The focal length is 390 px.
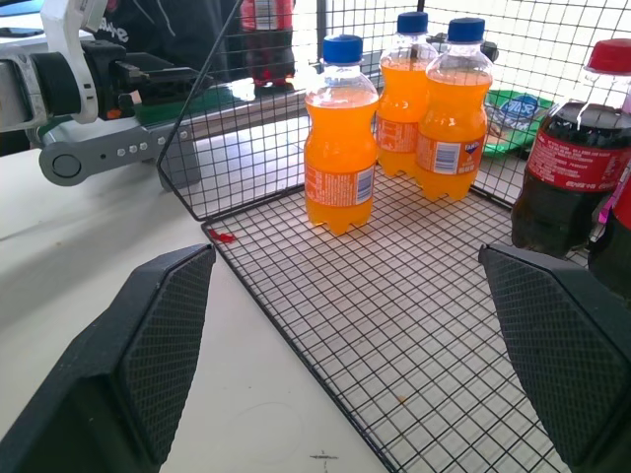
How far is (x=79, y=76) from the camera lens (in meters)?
0.325

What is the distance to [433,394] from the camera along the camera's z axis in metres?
0.231

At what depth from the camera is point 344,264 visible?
12.89 inches

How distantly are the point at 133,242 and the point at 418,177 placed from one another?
284 mm

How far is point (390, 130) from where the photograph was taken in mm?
404

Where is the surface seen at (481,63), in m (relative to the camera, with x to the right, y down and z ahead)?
(0.146, -0.147, 0.334)

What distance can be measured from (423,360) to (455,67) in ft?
0.806

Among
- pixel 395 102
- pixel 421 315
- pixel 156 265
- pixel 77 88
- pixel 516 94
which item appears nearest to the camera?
pixel 156 265

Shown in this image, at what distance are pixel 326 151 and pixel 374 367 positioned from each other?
16.4 centimetres

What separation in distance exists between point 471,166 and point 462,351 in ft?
0.632

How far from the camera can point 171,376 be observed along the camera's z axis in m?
0.071

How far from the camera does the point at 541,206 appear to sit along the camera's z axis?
0.958ft

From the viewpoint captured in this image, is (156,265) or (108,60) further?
(108,60)

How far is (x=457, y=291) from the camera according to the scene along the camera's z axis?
29.7cm

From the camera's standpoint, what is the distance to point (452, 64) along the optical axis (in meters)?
0.336

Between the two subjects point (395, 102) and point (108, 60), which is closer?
point (108, 60)

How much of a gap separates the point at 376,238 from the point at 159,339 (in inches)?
11.76

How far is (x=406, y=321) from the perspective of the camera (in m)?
0.276

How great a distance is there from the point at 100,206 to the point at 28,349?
0.190m

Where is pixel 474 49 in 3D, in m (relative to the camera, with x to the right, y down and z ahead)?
(0.140, -0.159, 0.334)

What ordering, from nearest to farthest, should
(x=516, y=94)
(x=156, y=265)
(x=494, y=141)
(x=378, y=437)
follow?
(x=156, y=265)
(x=378, y=437)
(x=494, y=141)
(x=516, y=94)

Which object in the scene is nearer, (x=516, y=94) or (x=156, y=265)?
(x=156, y=265)

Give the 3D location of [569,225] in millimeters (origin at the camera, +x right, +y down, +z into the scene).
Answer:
(195, -7, 293)
